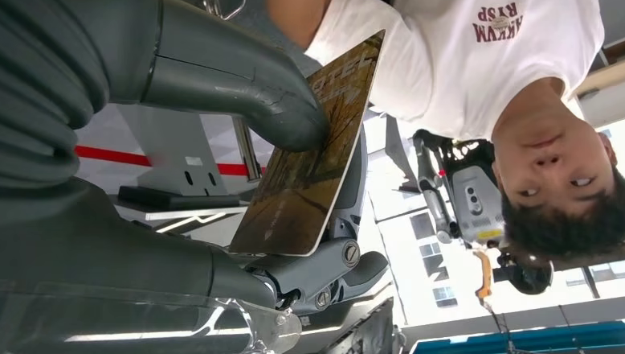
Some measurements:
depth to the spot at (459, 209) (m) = 1.64
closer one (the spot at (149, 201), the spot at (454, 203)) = spot at (149, 201)
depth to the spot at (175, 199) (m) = 0.97
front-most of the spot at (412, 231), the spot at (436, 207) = spot at (436, 207)
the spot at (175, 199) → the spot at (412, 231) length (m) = 5.27
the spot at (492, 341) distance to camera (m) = 3.45
